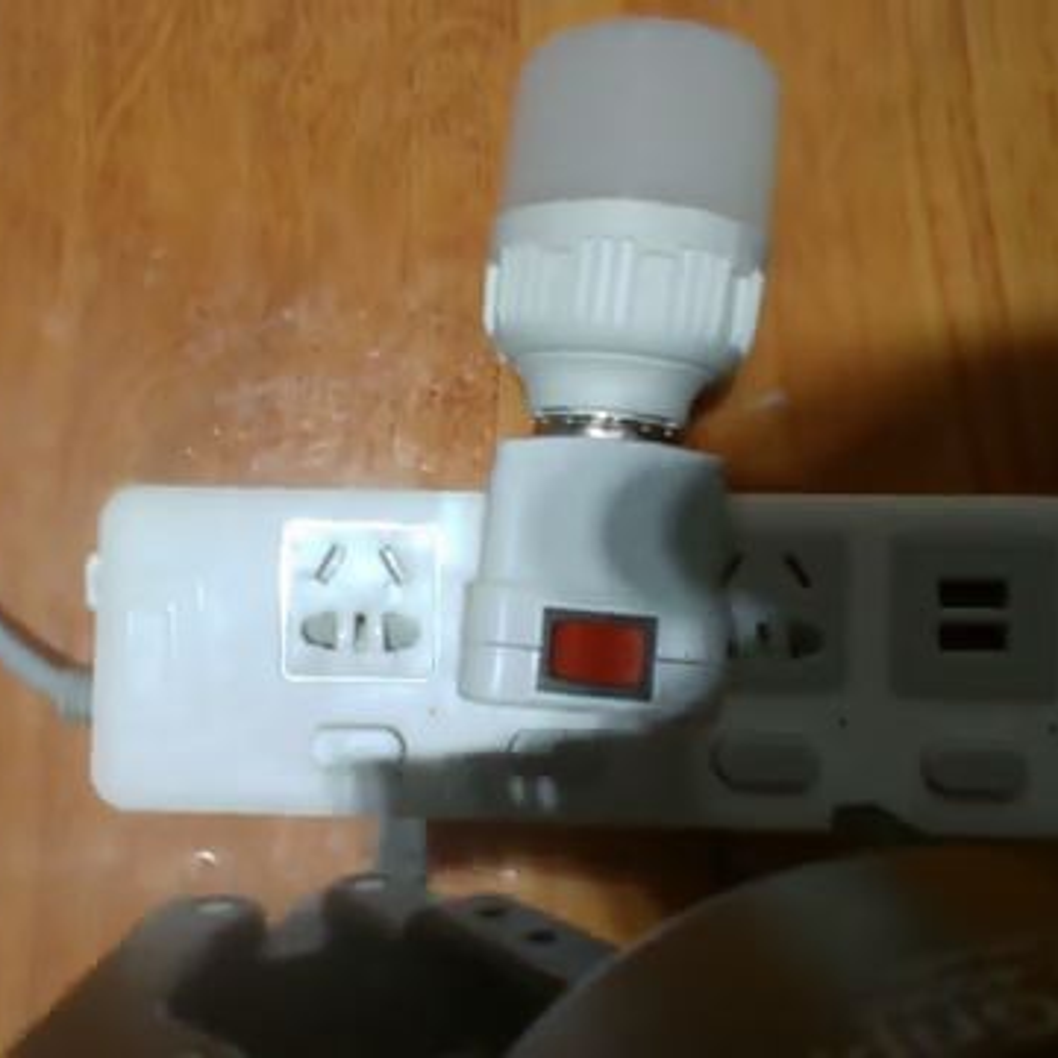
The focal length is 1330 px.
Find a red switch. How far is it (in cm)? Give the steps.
Location: (598, 650)
Edge pixels: (551, 650), (651, 657)
Span in pixels = sqrt((651 - 551)**2 + (657 - 650)**2) = 100 px
Real span ~ 1.6 cm
Distance = focal length * real span / span in pixels = 1330 * 1.6 / 100 = 21.3 cm
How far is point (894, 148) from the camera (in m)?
0.31
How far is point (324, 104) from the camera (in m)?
0.32
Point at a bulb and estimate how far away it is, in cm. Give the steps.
Location: (630, 236)
Edge pixels: (504, 211), (765, 235)
Span in pixels = sqrt((765 - 504)**2 + (235 - 211)**2) = 262 px
Real span ~ 4.4 cm
Distance = focal length * real span / span in pixels = 1330 * 4.4 / 262 = 22.3 cm
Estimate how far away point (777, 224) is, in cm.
30.9
